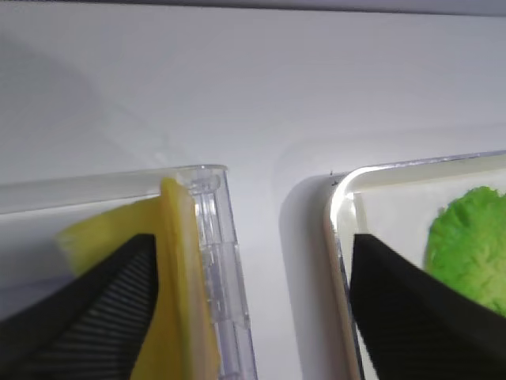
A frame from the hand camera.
Query: Is it a move to the right to line the TCP up with the tray seen at (336, 191)? Return JSON.
Result: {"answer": true}
Query: how far in front of the tool tip is the tray seen at (336, 191), along the approach
Give it in centimetres. No need to be exact. Return JSON.
Result: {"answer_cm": 9}
